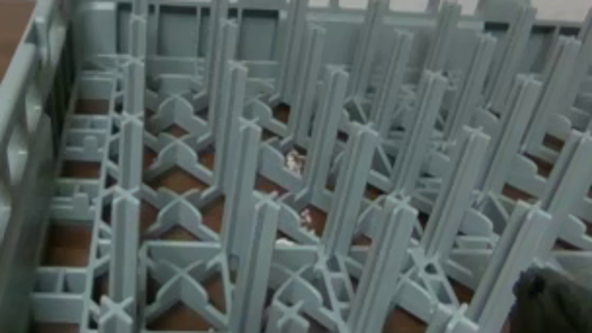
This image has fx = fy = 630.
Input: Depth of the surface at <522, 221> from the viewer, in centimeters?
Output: around 23.6 centimeters
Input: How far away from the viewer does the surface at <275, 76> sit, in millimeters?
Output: around 349 millimeters
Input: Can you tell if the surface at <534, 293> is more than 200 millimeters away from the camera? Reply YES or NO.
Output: NO
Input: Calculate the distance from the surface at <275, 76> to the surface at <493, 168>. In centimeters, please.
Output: around 11.8 centimeters
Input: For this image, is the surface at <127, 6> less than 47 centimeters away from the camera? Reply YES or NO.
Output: YES
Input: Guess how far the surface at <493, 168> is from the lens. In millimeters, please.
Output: around 324 millimeters
